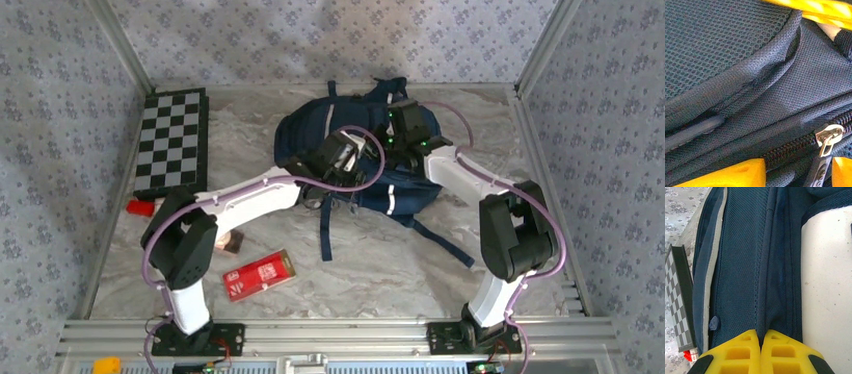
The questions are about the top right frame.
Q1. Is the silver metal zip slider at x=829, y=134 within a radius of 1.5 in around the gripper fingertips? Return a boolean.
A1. true

